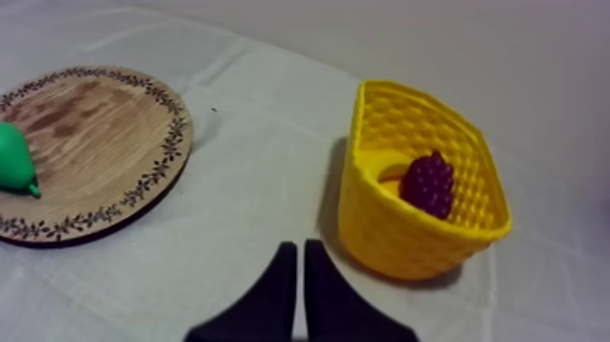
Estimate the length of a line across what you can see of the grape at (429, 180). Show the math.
Actual size ≈ 6.2 cm
Edges: (407, 168), (452, 193)
Apparent size = √((452 − 407)² + (193 − 168)²) = 51 px
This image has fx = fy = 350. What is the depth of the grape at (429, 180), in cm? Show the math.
Distance from the camera = focal length × actual size / apparent size = 350 × 6.2 / 51 = 42.5 cm
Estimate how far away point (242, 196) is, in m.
0.358
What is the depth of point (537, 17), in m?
0.502
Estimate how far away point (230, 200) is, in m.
0.348
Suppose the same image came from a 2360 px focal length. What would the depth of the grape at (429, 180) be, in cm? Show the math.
Distance from the camera = focal length × actual size / apparent size = 2360 × 6.2 / 51 = 286.9 cm
